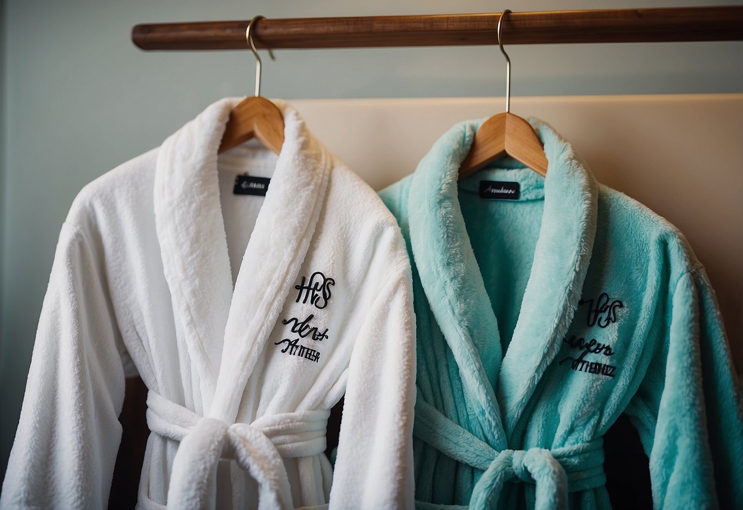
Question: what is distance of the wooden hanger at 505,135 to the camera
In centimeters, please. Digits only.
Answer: 108.0

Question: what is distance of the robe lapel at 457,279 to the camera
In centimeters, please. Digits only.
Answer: 103.5

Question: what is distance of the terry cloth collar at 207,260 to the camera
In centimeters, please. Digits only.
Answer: 107.2

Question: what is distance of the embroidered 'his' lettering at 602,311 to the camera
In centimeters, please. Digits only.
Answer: 103.0

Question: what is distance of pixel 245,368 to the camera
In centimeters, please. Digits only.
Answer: 101.0

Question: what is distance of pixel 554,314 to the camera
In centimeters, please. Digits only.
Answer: 101.3

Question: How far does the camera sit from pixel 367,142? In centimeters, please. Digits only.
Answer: 120.1

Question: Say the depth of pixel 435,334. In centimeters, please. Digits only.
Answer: 106.5

